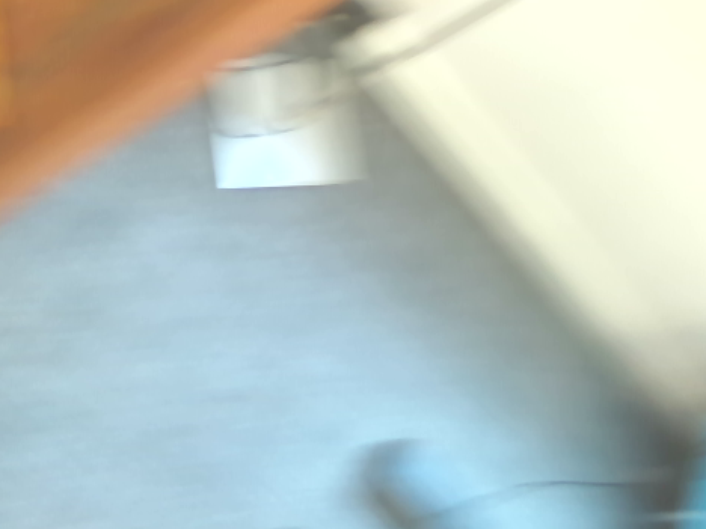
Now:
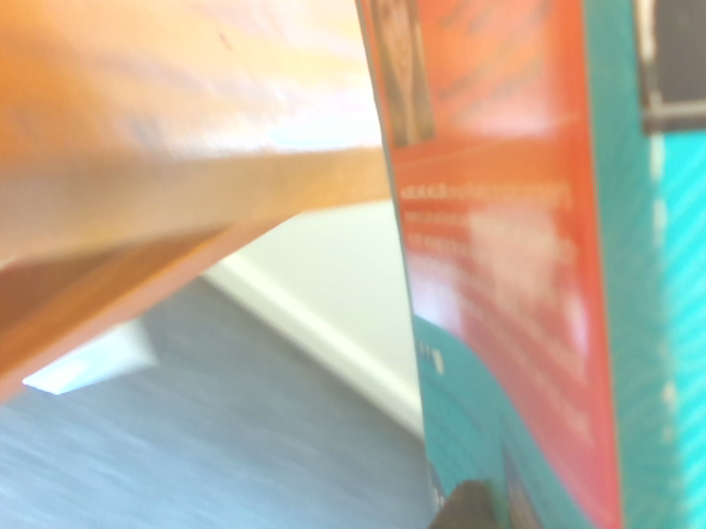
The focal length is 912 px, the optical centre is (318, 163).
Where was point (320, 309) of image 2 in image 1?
[484, 135]
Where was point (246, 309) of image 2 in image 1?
[407, 125]
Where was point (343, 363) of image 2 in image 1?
[497, 196]
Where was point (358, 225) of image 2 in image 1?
[544, 46]
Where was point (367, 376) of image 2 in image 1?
[520, 212]
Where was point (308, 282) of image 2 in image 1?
[477, 104]
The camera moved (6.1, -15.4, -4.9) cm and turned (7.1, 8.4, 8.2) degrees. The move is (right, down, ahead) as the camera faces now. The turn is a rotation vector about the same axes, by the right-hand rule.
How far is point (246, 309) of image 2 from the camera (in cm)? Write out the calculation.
In image 1: (407, 125)
Lens distortion: small
Corrected for the turn = (407, 125) rotated by (-7.1, -8.4, -8.2) degrees = (275, 235)
Parallax in y = 235 - 309 = -74 px
Pixels from centre = 235 - 163 = 72 px
Depth = (focal length * move down - pixels from centre * move ahead) / parallax = (912 * (-15.4) - 72 * (-4.9)) / (-74) = (-14044.8 - (-352.8)) / (-74) = -13692 / (-74) = 185.0 cm
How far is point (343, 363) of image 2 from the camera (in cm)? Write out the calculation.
In image 1: (497, 196)
Lens distortion: small
Corrected for the turn = (497, 196) rotated by (-7.1, -8.4, -8.2) degrees = (373, 292)
Parallax in y = 292 - 363 = -71 px
Pixels from centre = 292 - 163 = 129 px
Depth = (focal length * move down - pixels from centre * move ahead) / parallax = (912 * (-15.4) - 129 * (-4.9)) / (-71) = (-14044.8 - (-632.1)) / (-71) = -13412.7 / (-71) = 188.9 cm
